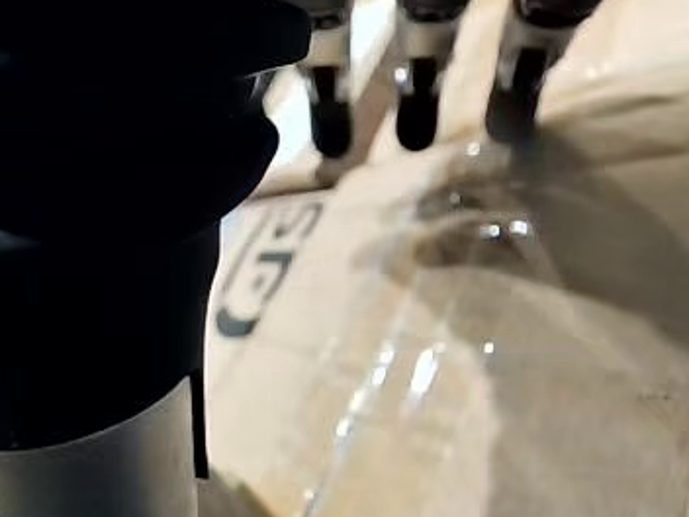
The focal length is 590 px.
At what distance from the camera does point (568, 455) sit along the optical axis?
0.10m

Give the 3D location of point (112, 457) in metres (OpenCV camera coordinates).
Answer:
(-0.026, 0.022, 0.070)

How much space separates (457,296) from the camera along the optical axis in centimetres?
13.2

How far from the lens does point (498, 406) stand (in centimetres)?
11.0

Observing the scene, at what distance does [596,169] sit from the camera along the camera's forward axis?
0.12 meters

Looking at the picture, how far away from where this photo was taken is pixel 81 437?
66 millimetres

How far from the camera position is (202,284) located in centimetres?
6.8

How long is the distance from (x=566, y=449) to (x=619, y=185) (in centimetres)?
5.3

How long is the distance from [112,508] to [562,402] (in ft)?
0.23

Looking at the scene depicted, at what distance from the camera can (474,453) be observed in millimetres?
108

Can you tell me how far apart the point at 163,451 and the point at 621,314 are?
0.251ft

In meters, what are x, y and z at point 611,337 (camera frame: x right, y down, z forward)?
(0.045, 0.013, 0.103)

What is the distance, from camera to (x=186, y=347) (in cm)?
7.0

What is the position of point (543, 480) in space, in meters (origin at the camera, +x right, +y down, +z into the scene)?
(0.031, 0.035, 0.098)

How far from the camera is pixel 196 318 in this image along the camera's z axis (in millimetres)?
69
